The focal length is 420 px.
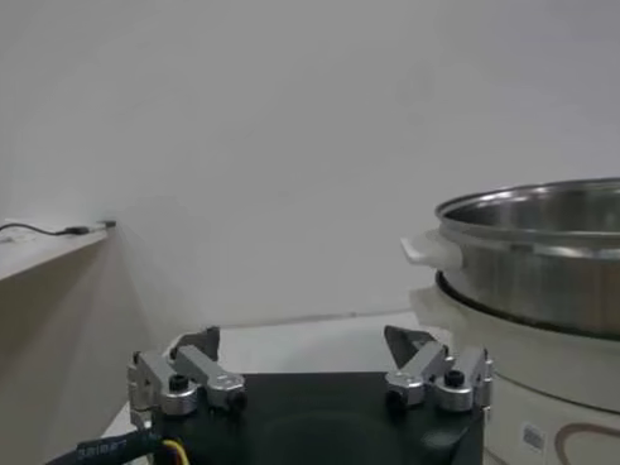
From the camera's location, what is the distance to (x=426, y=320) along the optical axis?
0.407 meters

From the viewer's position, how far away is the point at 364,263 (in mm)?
731

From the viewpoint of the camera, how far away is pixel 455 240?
0.378m

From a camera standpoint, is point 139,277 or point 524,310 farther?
point 139,277

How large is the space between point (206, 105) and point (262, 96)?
0.308ft

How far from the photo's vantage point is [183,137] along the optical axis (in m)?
0.690

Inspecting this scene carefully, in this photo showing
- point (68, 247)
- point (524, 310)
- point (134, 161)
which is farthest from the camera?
point (134, 161)

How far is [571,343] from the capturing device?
0.972 feet

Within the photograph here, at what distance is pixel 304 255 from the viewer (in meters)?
0.728

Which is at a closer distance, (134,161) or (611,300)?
(611,300)

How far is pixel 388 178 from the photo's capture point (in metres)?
0.702

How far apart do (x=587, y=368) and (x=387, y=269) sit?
1.443ft

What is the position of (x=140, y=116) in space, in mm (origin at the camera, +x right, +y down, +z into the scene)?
(-287, -195, 684)

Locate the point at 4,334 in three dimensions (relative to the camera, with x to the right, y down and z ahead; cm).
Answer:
(-59.4, 19.7, 75.8)

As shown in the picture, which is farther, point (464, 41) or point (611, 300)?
point (464, 41)

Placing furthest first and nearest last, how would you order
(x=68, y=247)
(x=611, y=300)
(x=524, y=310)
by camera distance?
(x=68, y=247) → (x=524, y=310) → (x=611, y=300)

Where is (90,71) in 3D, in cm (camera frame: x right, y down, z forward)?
(-36.9, -27.0, 67.0)

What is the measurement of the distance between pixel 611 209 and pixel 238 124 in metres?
0.521

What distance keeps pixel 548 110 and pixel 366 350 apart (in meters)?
0.474

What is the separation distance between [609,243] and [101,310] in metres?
0.762

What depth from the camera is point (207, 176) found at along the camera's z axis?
70.2 centimetres

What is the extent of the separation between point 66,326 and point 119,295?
129mm

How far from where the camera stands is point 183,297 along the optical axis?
0.743 m
